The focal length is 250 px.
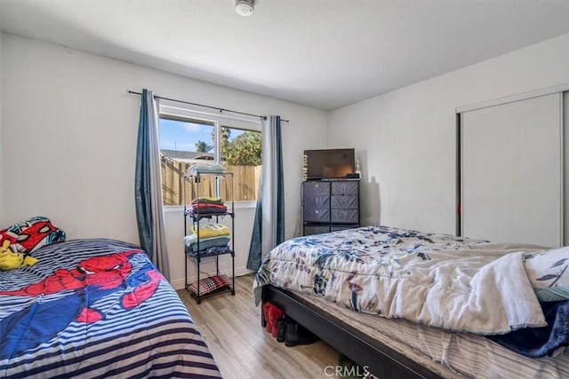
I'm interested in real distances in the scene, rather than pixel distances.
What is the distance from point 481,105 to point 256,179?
112 inches

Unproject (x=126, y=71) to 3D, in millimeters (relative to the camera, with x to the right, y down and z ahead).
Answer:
(-1674, -1254, 2629)

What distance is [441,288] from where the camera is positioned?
118 cm

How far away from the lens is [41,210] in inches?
87.4

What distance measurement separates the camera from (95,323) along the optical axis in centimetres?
107

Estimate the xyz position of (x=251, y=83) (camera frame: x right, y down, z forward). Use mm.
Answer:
(-430, -1366, 3199)

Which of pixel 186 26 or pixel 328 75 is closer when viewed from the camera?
pixel 186 26

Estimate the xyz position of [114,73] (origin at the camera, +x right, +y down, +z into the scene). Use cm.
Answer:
(-176, -120, 256)

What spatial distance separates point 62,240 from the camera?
7.25 feet

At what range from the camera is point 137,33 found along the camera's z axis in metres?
2.13

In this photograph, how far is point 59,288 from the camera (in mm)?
1456

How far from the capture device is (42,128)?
2.24 m

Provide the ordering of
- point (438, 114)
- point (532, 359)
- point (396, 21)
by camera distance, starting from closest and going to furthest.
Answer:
point (532, 359) → point (396, 21) → point (438, 114)

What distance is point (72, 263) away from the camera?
188 cm

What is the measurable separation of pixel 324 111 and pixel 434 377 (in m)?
4.01

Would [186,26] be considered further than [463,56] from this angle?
No

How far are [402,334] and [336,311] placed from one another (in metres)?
0.44

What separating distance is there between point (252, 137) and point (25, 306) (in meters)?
2.94

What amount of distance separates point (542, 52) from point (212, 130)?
11.5ft

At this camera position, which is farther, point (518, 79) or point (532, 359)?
point (518, 79)

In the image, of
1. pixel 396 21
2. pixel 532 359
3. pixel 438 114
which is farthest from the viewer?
pixel 438 114

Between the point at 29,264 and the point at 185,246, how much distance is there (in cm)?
131

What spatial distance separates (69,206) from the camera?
234 centimetres
